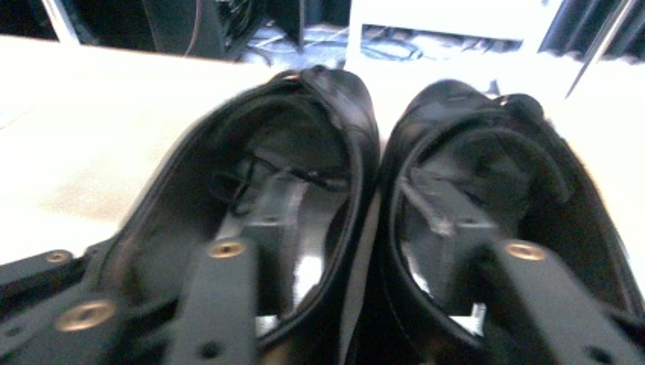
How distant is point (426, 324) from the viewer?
0.237 ft

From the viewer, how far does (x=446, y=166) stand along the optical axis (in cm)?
14.7

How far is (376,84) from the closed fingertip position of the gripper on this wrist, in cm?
27.0

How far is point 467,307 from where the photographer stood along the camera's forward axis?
76mm

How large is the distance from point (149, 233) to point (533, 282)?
0.116 meters

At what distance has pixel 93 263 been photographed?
0.097 m

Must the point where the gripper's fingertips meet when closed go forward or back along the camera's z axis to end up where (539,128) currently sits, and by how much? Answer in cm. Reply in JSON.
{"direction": "forward", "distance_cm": 3.0}

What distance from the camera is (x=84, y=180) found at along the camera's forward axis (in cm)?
24.0

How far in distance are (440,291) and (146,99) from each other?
330 millimetres

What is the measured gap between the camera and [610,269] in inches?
3.62

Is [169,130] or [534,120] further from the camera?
[169,130]

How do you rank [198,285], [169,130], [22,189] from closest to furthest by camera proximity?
[198,285] → [22,189] → [169,130]

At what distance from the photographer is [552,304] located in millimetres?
56

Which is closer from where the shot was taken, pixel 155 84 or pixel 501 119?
pixel 501 119

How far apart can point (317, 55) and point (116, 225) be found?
162.9 cm

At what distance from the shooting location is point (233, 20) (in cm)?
171.1

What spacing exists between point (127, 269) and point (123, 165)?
183mm

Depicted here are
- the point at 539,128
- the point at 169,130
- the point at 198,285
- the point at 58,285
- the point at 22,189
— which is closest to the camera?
the point at 198,285

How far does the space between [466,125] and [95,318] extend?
145mm

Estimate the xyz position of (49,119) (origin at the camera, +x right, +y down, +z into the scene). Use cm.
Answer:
(-24.1, -5.6, 29.0)

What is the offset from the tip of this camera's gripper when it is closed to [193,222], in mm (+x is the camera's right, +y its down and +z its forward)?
(-70, 13, 45)

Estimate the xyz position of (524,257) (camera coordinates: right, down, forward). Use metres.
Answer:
(0.041, 0.015, 0.067)

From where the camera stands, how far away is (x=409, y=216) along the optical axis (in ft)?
0.306

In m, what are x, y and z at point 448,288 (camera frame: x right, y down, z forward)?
(0.029, 0.024, 0.075)

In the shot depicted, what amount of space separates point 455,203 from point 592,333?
0.131 ft

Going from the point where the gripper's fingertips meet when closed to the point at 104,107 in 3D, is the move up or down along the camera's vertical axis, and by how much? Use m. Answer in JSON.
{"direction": "up", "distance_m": 0.077}

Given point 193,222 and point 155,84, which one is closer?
point 193,222
